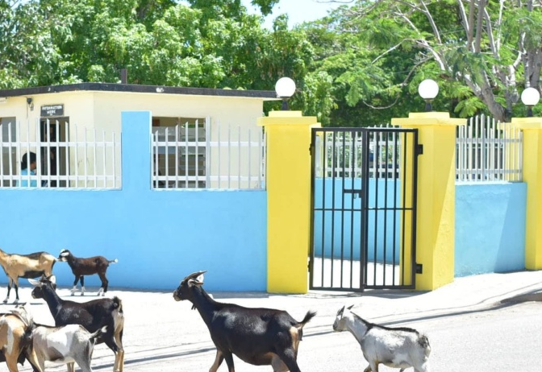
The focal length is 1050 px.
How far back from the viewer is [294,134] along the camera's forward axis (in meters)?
14.0

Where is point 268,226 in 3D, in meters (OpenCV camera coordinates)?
(-0.04, 0.55, 14.15)

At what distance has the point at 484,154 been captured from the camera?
53.7ft

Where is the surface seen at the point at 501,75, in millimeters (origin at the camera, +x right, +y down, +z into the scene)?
(6764, -3257, 31836)

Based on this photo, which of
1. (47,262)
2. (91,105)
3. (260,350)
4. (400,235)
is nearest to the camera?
(260,350)

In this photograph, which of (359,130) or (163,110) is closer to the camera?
(359,130)

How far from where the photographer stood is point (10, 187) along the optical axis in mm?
14770

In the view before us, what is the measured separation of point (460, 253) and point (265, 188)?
11.1ft

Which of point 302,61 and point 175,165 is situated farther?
point 302,61

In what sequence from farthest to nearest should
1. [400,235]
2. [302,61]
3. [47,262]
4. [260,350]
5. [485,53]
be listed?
1. [302,61]
2. [485,53]
3. [400,235]
4. [47,262]
5. [260,350]

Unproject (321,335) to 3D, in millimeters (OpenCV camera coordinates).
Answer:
(555, 1649, 11630)

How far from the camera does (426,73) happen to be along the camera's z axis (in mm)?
32336

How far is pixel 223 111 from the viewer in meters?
22.3

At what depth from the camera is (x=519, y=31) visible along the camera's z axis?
1215 inches

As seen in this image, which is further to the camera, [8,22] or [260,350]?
[8,22]

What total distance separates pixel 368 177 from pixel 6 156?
949 centimetres

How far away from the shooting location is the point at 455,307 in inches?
531

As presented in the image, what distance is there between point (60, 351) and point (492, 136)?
34.3ft

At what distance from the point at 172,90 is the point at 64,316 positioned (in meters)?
13.1

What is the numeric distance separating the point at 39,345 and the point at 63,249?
6.85 m

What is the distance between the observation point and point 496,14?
3562 cm

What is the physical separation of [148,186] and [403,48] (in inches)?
857

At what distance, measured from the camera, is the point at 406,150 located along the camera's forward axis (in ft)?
49.9
